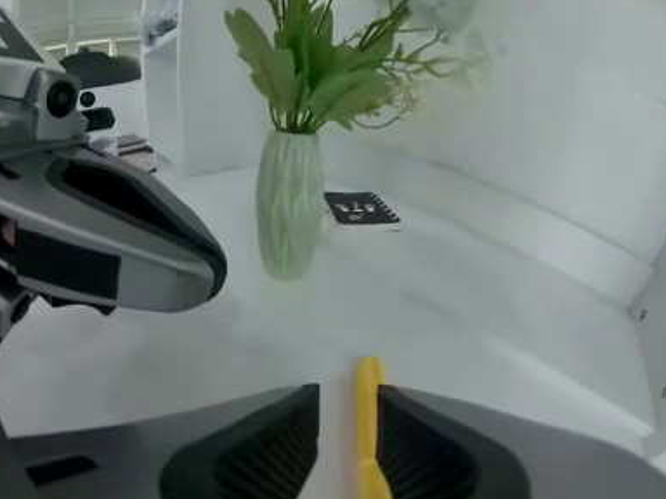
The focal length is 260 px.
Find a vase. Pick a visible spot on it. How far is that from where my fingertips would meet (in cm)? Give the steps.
Where the fingertips would meet: at (332, 383), depth ≈ 10.7 cm
Vase: at (292, 172), depth ≈ 17.2 cm
Ahead = object depth - fingertip depth = 17.2 - 10.7 = 6.5 cm
Right of the fingertips ≈ -3.2 cm
Down from the fingertips ≈ -11.3 cm
Total distance = √(ahead² + right² + down²) = √(6.5² + (-3.2)² + (-11.3)²) = 13.4 cm
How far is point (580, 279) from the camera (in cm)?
28.5
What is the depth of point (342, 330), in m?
0.195
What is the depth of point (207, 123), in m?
0.398
